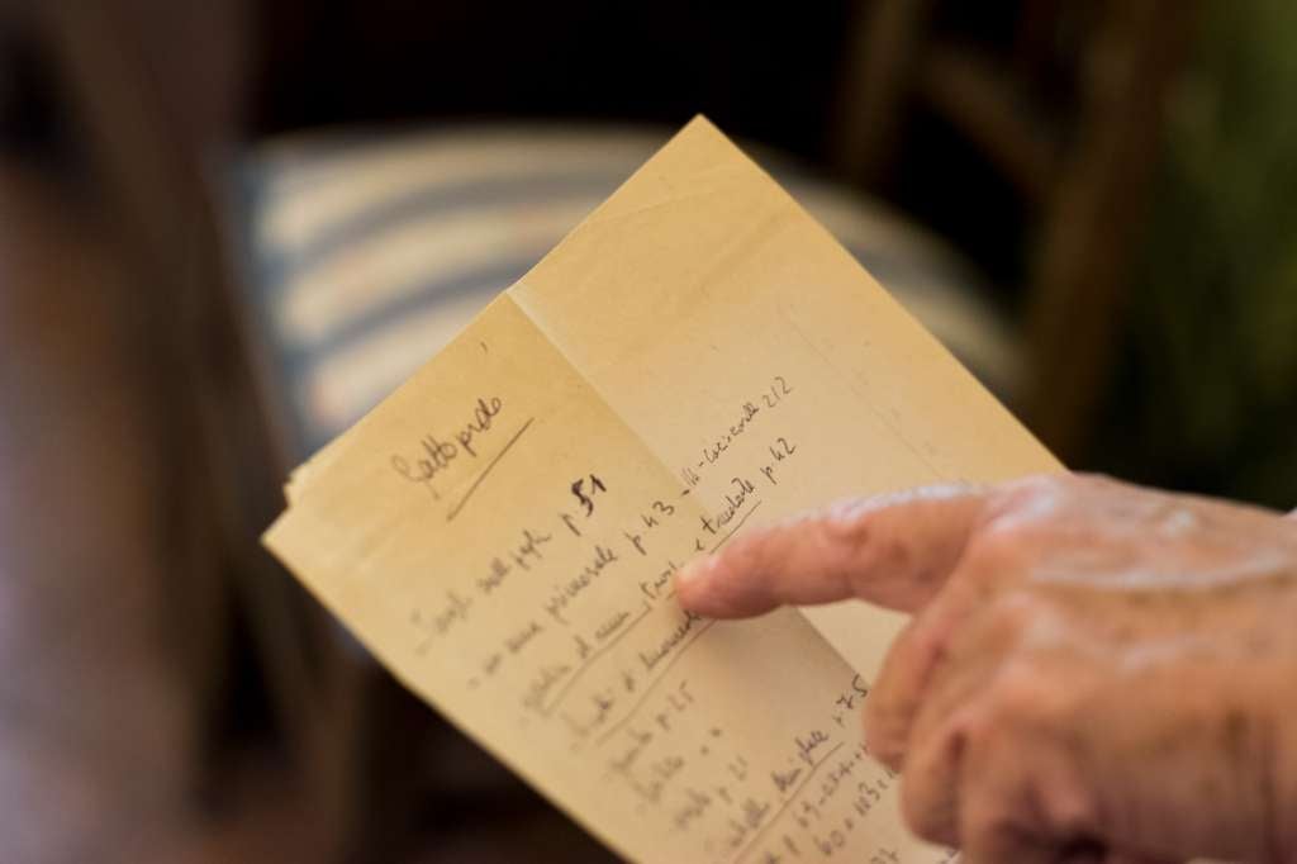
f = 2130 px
Query: Which one is more distant from the lens: pixel (294, 169) or the handwritten note at (636, 489)?
Result: pixel (294, 169)
Query: Which one is more distant from the lens: the striped cushion at (476, 233) or pixel (566, 468)?
Result: the striped cushion at (476, 233)
Query: Distance of pixel (1265, 454) from the lens (centimeters)?
Result: ~134 cm
Query: I want to know how far pixel (104, 708) is from the camera. Report lengths in centimeters.
Result: ~148 cm
Query: Estimate how far the striped cushion at (476, 233) lies from the handwritten note at (636, 489) in the physical scene. Report lengths in centimeters.
Result: ~58 cm
Query: distance pixel (104, 708) and pixel (294, 169)
Report lengths in centimeters.
Result: ~45 cm
